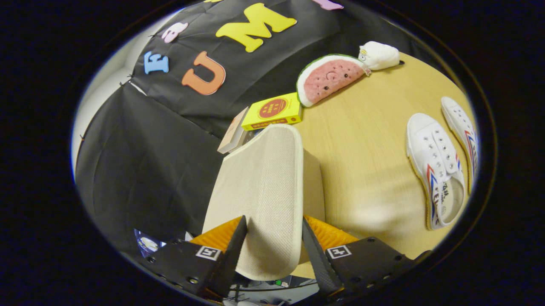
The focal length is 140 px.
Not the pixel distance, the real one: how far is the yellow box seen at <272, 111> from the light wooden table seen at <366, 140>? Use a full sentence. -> The segment joining the yellow box seen at <272, 111> and the light wooden table seen at <366, 140> has a length of 39.3 cm.
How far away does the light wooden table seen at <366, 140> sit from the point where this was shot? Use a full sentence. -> The z-distance from the camera to the light wooden table seen at <366, 140> is 26.6 cm.
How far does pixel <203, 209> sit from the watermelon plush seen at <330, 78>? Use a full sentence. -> The actual distance between the watermelon plush seen at <330, 78> and pixel <203, 209> is close to 123.3 cm.
